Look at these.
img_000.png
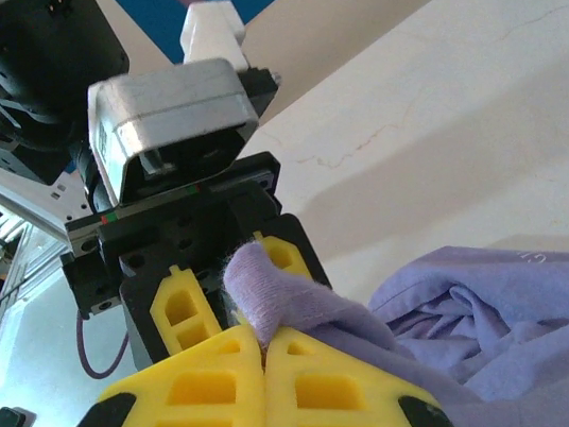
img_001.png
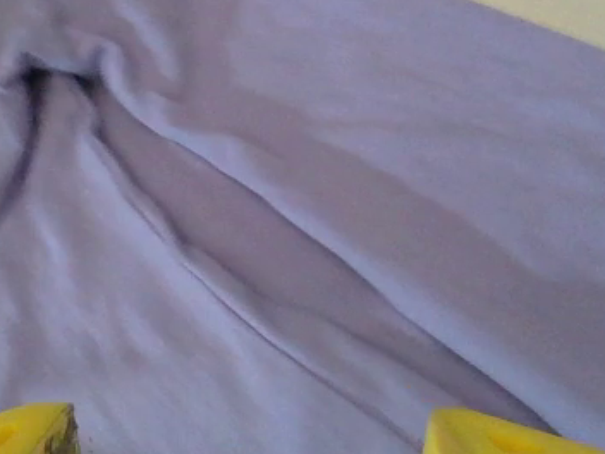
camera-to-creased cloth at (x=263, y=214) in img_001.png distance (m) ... 0.26
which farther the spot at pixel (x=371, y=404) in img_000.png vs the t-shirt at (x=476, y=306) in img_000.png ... t-shirt at (x=476, y=306) in img_000.png
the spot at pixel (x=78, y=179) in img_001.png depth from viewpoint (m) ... 0.28
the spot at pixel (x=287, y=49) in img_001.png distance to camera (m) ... 0.28
